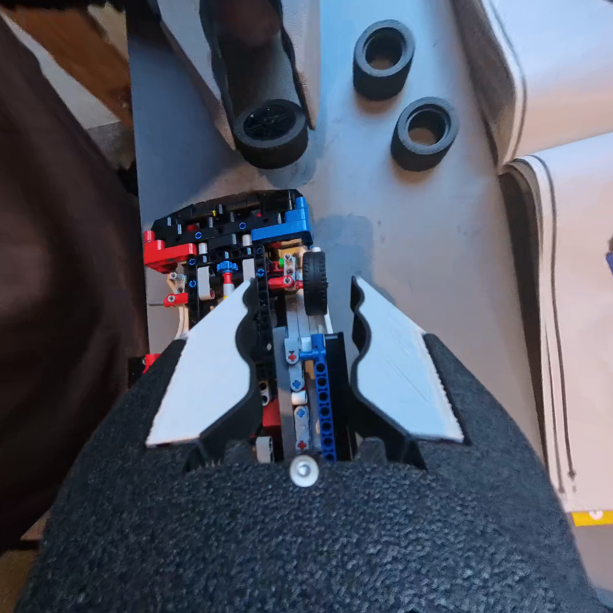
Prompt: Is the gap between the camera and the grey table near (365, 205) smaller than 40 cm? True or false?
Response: true

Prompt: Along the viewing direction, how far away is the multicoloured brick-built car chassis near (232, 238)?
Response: 17.0 cm

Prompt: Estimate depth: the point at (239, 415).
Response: 6.7 cm

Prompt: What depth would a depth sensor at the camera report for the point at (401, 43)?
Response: 18.7 cm

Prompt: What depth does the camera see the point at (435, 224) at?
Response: 20.0 cm

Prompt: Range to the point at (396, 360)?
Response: 8.3 cm

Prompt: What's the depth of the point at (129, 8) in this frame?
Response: 23.8 cm

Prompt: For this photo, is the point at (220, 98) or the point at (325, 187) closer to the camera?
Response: the point at (220, 98)

